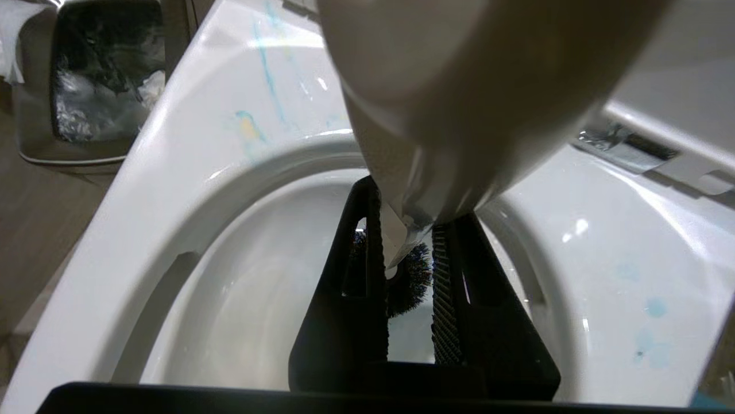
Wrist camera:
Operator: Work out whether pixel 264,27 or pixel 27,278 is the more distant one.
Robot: pixel 27,278
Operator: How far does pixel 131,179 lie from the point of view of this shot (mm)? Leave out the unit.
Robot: 239
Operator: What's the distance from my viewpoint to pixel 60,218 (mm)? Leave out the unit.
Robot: 590
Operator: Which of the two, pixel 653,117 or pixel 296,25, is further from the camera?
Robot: pixel 296,25
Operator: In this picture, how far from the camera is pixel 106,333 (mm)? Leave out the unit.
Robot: 223
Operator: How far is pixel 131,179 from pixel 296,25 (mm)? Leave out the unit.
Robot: 151
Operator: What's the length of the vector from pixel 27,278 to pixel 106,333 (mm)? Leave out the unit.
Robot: 534
